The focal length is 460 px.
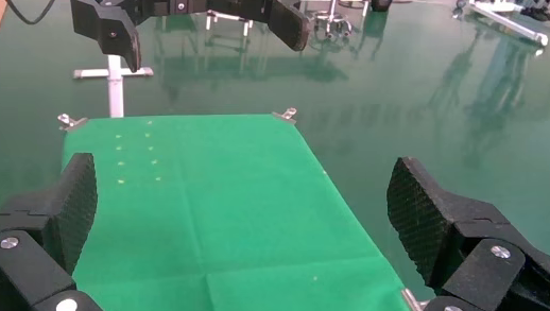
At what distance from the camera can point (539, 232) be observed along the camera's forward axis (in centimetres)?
201.6

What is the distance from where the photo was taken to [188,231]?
88.3 centimetres

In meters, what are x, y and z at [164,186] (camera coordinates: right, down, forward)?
(-0.243, 0.067, 0.992)

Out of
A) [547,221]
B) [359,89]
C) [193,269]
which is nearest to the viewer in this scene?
[193,269]

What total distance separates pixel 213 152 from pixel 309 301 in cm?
46.0

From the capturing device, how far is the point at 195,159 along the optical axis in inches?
42.30

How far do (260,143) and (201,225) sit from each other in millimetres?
310

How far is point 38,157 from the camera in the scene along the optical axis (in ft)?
6.105

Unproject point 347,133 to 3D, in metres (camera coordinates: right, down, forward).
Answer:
(0.368, -0.117, 2.467)

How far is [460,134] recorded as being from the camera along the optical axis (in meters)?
2.567

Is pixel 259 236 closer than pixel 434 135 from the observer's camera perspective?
Yes

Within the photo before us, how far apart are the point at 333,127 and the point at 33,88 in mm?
1617

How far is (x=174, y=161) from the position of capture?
106.6cm

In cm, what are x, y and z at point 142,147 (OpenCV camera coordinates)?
(-32.6, -2.1, 111.1)

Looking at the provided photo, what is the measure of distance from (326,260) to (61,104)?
1848mm

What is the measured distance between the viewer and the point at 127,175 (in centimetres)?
101.5

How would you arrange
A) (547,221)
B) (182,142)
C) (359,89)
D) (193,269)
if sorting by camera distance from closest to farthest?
(193,269) → (182,142) → (547,221) → (359,89)

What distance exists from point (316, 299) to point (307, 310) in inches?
1.11

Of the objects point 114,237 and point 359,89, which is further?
point 359,89

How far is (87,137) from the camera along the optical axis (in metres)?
1.139

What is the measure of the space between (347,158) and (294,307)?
1.565m

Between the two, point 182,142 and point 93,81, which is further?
point 93,81

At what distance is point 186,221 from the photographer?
2.981 ft
